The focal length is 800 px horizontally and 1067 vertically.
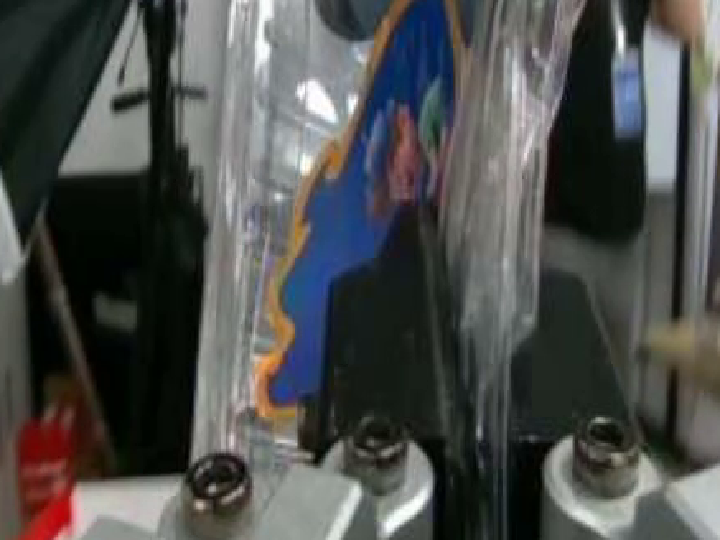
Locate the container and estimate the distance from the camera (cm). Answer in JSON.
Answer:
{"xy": [422, 89], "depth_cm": 14.1}

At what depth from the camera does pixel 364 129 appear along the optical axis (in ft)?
0.510

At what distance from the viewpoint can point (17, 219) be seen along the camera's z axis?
42.11 inches

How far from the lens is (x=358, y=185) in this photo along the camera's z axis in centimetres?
15.5

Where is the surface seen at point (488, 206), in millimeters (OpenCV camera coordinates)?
(19, -7, 117)

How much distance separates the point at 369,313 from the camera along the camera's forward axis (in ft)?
0.379

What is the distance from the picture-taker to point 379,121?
0.498 feet

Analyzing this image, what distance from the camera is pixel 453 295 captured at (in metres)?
0.118

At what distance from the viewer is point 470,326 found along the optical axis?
0.375 feet

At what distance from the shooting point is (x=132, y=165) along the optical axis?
2.542m
